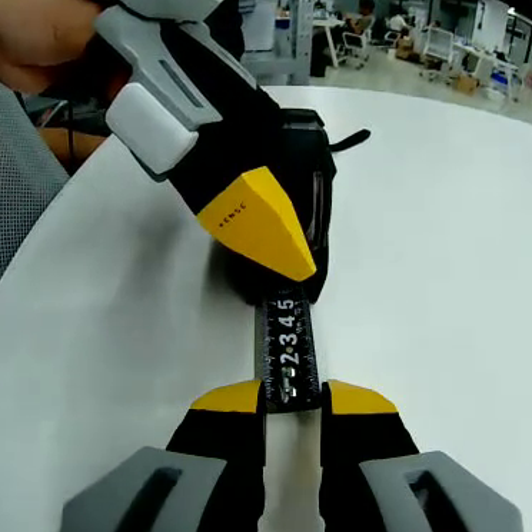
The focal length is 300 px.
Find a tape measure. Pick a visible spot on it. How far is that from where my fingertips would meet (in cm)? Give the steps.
Where the fingertips would meet: at (305, 372), depth ≈ 12.5 cm
Tape measure: at (283, 315), depth ≈ 13.8 cm
Forward = object depth − fingertip depth = 13.8 − 12.5 = 1.3 cm
Right of the fingertips ≈ -1.0 cm
Down from the fingertips ≈ -2.4 cm
Straight-line distance = √(forward² + right² + down²) = √(1.3² + (-1.0)² + (-2.4)²) = 2.9 cm
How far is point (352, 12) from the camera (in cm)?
410.9
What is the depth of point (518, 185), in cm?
28.5
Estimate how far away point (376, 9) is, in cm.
410.5
